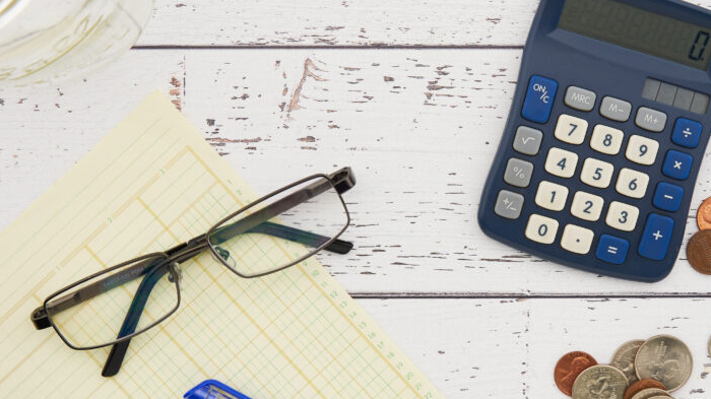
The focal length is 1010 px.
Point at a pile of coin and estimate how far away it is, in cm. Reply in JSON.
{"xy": [630, 398], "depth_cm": 43.9}
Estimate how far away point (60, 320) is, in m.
0.44
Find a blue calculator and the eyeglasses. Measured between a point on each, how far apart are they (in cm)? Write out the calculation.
Blue calculator: at (608, 127), depth ≈ 43.1 cm
Eyeglasses: at (229, 242), depth ≈ 43.7 cm
Difference across the image ≈ 17.0 cm
Depth difference = 43.7 − 43.1 = 0.6 cm
Distance = √(difference across the image² + depth difference²) = √(17.0² + 0.6²) = 17.0 cm
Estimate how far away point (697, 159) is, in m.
0.43
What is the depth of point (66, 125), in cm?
44.0
